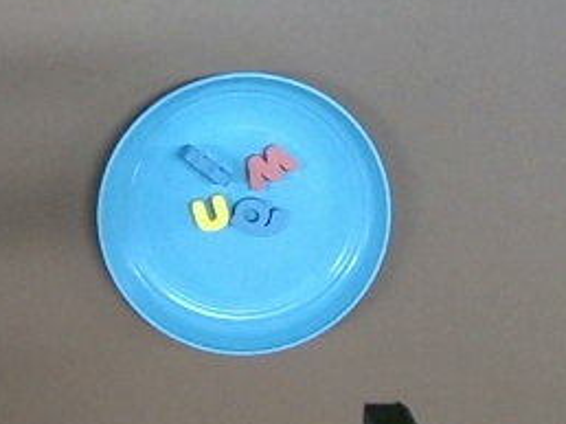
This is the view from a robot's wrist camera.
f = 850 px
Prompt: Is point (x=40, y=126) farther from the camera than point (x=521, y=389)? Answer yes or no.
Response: no

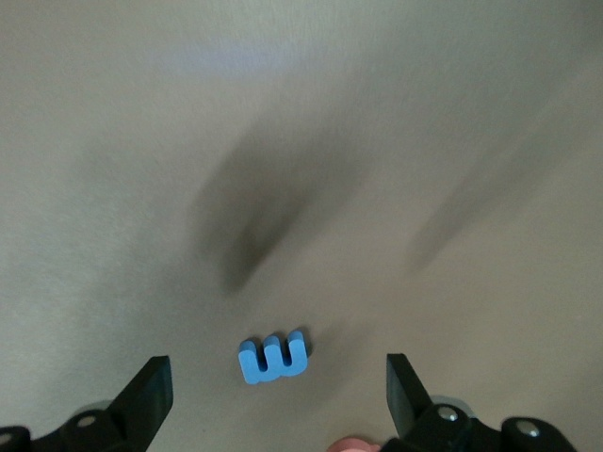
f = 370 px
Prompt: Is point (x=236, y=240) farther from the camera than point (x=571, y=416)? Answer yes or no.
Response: no

